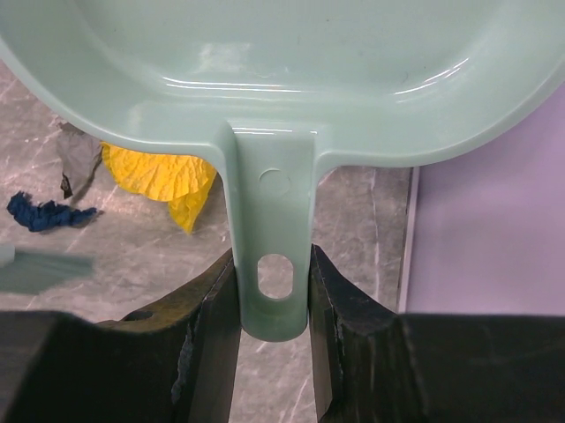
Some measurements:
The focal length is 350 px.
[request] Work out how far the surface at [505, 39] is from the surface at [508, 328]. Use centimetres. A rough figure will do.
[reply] It comes to 10 cm.
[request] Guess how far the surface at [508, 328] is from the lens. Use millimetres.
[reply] 34 mm, roughly.
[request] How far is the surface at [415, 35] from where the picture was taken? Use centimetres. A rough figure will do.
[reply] It's roughly 10 cm from the lens.
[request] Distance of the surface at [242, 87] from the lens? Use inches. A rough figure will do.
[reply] Maybe 4 in.
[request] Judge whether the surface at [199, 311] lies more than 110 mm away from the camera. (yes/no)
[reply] no
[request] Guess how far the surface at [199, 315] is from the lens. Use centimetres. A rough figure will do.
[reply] 8 cm from the camera.
